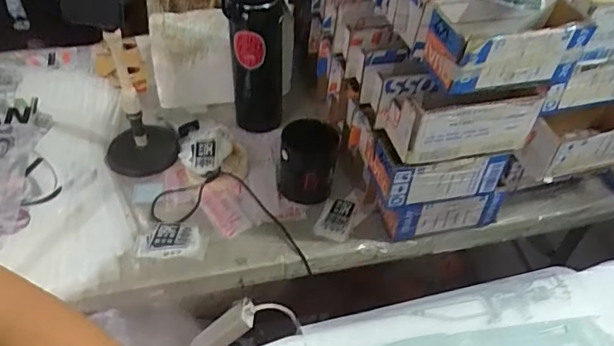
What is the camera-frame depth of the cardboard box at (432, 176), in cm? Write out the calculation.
Edge pixels: (369, 165), (497, 186)
Real size across the line of sight ~ 16.0 cm
Apparent size = sqrt((497 - 369)**2 + (186 - 165)**2) = 130 px
Focal length ~ 520 px
Distance from the camera = focal length * real size / apparent size = 520 * 16.0 / 130 = 64.0 cm
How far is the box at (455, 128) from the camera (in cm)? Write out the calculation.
Edge pixels: (383, 129), (542, 106)
Real size across the line of sight ~ 18.0 cm
Apparent size = sqrt((542 - 383)**2 + (129 - 106)**2) = 161 px
Distance from the camera = focal length * real size / apparent size = 520 * 18.0 / 161 = 58.1 cm
